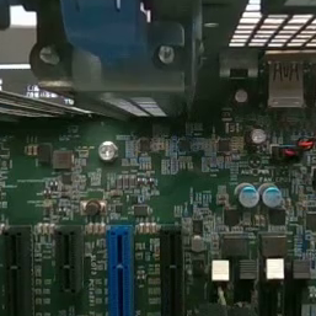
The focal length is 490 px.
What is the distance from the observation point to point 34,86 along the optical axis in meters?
0.198

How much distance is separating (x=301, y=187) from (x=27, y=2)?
142 mm

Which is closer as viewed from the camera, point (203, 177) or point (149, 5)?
point (149, 5)

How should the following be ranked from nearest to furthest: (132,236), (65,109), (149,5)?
(149,5)
(65,109)
(132,236)

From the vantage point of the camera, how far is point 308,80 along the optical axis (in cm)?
17.8

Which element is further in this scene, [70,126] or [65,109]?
[70,126]

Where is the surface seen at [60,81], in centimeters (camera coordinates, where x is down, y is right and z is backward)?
(-1.4, -1.7, -8.9)

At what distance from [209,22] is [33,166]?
10.7cm

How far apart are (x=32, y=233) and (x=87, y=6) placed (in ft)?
0.481

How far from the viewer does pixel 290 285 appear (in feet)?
0.627

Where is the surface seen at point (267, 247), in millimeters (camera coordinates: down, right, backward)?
(36, 44, -190)

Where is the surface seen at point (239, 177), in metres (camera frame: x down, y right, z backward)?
(0.008, 0.033, -0.194)

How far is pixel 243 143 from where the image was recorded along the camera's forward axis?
19.3 centimetres

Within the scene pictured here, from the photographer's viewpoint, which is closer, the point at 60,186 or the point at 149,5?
the point at 149,5

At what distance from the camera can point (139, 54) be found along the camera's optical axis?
0.083 meters

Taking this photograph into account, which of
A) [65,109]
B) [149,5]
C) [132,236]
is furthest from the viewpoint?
[132,236]

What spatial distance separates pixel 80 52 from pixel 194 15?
21 mm

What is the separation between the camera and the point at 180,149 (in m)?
0.195

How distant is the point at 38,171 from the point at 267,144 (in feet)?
0.304

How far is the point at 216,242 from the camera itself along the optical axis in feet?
0.642

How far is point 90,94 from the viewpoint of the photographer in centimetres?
9.3

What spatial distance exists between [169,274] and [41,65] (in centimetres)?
12.3

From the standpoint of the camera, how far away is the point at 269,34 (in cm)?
13.8
